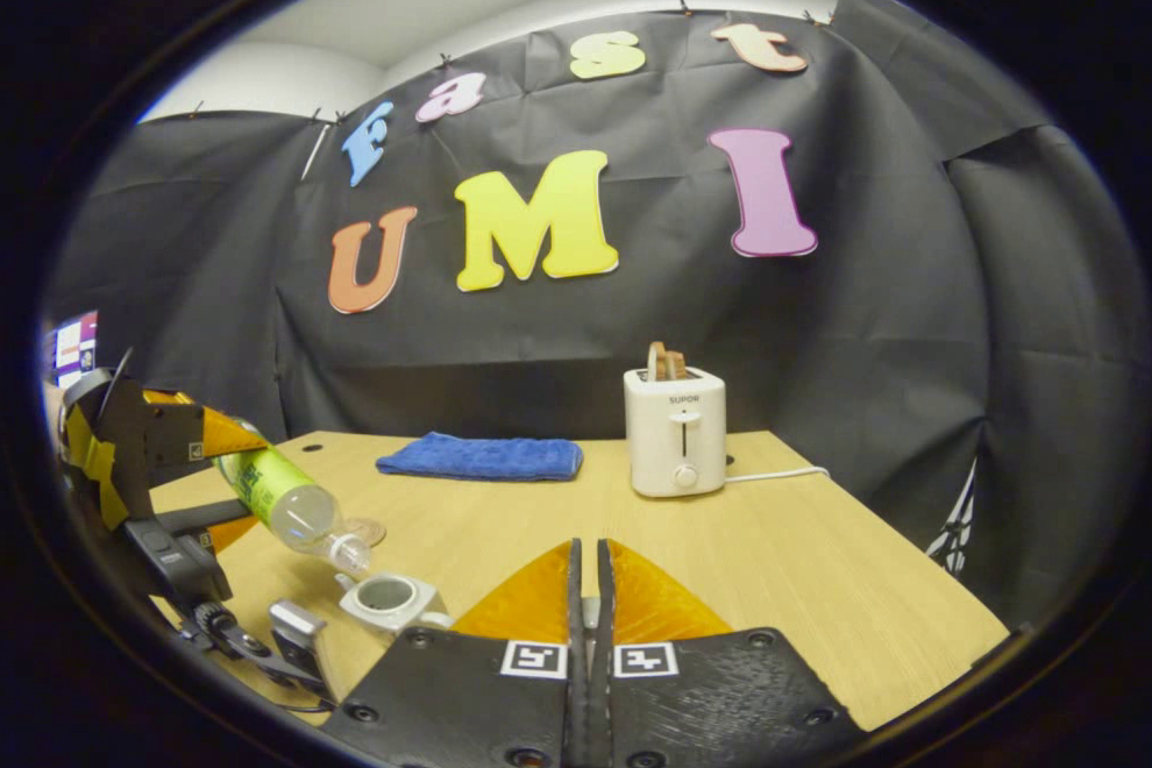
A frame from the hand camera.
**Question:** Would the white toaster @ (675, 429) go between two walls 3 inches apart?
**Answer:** No

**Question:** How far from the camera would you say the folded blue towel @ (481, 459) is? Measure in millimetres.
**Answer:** The camera is 634 millimetres from the folded blue towel @ (481, 459).

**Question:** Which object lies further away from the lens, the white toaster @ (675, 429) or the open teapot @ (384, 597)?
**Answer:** The farther one is the white toaster.

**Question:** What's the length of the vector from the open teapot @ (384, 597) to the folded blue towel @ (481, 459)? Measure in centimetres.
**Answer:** My estimate is 42.7 centimetres.

